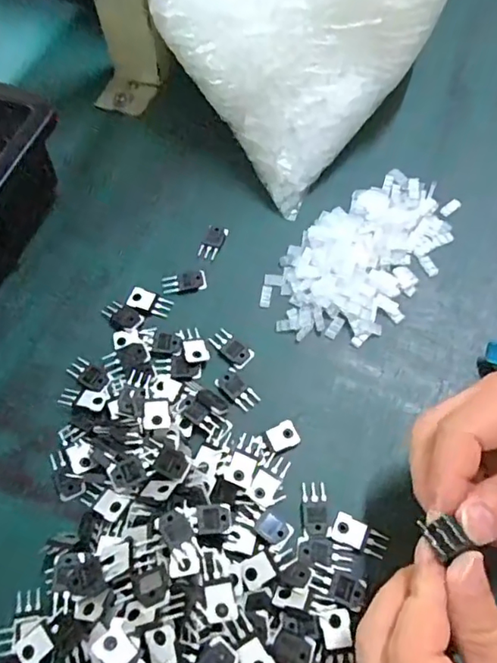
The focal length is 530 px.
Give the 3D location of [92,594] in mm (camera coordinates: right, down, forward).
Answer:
(-80, 135, 270)

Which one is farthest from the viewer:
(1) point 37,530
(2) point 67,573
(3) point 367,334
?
(3) point 367,334

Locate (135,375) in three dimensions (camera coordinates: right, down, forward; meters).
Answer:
(-0.073, 0.028, 0.342)

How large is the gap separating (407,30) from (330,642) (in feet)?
1.302

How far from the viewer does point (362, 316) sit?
1.199 ft

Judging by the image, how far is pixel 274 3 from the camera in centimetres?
37.4

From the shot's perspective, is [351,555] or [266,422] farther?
[266,422]

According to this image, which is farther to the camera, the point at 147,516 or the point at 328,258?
the point at 328,258

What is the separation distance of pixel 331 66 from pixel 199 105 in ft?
0.404

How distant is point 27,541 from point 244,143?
318 millimetres

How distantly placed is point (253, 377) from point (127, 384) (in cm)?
8.2

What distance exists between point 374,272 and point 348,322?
4.3 centimetres

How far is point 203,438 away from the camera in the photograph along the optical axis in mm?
330

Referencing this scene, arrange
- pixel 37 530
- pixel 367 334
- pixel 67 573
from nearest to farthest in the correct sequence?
1. pixel 67 573
2. pixel 37 530
3. pixel 367 334

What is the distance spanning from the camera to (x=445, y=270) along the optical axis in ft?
1.274

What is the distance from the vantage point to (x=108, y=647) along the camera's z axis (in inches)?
9.74

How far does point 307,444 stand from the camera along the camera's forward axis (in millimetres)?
330

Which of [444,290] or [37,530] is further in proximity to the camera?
[444,290]

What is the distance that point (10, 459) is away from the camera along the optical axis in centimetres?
33.1

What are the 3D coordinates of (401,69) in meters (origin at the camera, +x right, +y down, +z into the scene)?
(0.116, -0.199, 0.411)

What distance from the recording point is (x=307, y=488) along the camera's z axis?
0.316 meters

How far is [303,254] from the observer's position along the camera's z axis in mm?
388

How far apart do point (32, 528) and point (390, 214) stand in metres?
0.320
